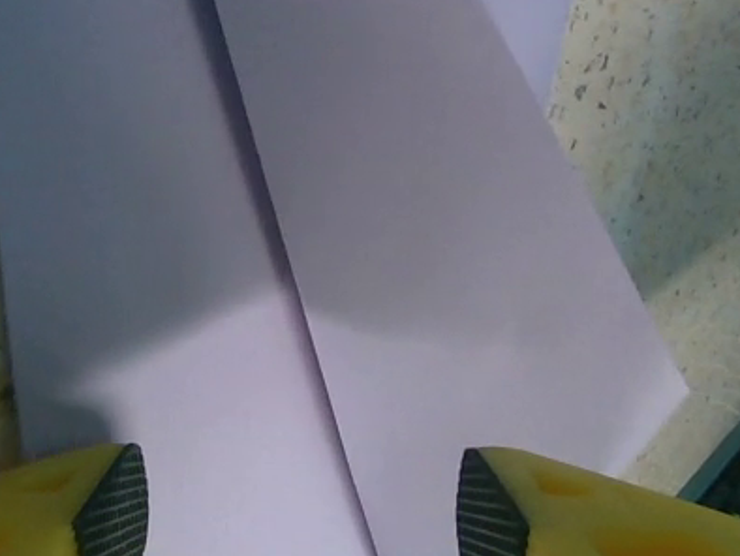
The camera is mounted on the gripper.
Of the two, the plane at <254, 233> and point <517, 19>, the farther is point <517, 19>.
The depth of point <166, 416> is 101 mm.
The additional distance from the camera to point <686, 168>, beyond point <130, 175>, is 139 mm.
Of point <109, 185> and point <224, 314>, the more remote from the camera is point <224, 314>.
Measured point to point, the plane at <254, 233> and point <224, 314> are 12 mm apart.
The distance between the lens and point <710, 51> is 200 mm.
